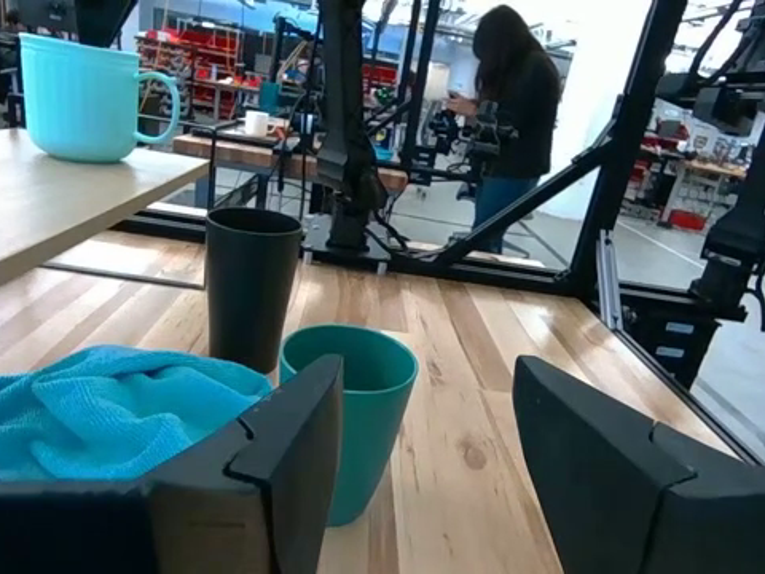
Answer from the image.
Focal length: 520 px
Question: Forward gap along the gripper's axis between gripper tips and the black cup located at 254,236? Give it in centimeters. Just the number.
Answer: 27.9

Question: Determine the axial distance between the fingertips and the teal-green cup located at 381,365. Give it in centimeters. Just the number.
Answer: 19.2

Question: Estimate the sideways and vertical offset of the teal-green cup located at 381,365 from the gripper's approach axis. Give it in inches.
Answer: left by 0.7, down by 3.9

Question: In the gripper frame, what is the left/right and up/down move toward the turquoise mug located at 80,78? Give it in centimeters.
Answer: left by 25.1, up by 7.5

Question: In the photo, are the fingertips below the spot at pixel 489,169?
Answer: yes

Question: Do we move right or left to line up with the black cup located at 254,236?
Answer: left

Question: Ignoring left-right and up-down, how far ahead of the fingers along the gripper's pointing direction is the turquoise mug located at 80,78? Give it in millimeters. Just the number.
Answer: 330

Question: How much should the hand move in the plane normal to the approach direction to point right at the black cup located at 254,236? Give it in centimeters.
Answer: left by 11.3, down by 3.8

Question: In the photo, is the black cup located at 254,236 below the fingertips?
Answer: no

